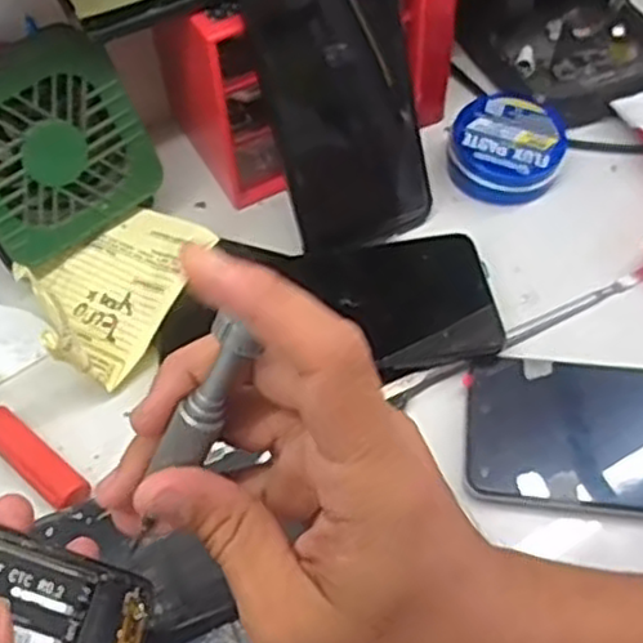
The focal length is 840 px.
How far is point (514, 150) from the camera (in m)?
0.47
